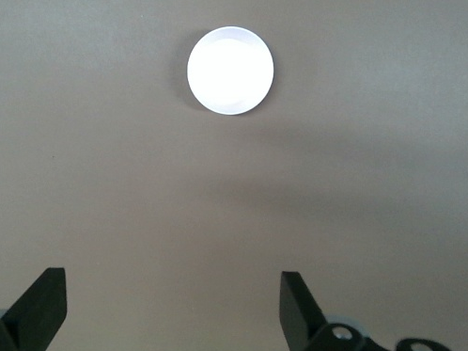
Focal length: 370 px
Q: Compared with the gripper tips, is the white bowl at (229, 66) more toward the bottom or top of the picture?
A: Top
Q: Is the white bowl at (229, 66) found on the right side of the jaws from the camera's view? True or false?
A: True
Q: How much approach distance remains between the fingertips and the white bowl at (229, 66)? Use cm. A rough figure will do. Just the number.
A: 40
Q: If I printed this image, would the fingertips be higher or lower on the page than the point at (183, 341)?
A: Higher
